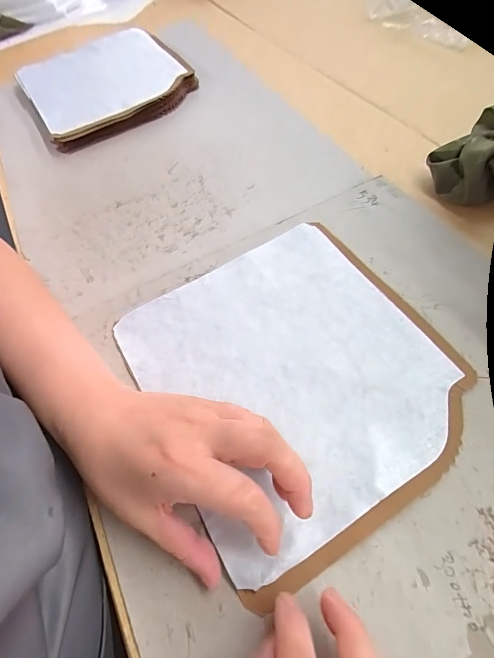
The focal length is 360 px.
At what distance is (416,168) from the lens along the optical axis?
38.6 centimetres

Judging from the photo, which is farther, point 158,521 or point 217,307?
point 217,307

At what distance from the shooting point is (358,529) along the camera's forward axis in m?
0.22

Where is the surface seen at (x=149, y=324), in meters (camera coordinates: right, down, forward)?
(-0.084, -0.004, 0.312)

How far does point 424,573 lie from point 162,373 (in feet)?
0.71

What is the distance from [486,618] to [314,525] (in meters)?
0.10

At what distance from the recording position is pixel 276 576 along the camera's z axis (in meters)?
0.21

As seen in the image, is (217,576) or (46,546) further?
(217,576)

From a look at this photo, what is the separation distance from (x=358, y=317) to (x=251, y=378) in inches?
4.01

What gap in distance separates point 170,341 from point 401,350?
185 millimetres

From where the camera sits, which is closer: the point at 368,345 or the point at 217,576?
the point at 217,576

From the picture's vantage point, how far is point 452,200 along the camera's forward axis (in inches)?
14.08

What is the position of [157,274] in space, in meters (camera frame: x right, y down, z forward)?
(-0.084, -0.051, 0.342)

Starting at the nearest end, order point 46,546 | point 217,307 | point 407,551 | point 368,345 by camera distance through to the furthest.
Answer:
1. point 46,546
2. point 407,551
3. point 368,345
4. point 217,307

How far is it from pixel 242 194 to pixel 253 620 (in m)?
0.37

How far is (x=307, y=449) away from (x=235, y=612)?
102 millimetres

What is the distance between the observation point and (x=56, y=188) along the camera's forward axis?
42.8cm

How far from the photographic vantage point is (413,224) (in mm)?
357

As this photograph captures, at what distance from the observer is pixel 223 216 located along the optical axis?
38.3 cm

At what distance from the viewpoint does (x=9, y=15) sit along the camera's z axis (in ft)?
2.14

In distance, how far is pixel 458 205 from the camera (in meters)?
0.35

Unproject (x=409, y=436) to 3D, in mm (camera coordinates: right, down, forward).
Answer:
(111, 73, 249)

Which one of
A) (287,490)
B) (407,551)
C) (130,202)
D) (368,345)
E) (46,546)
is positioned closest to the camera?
(46,546)
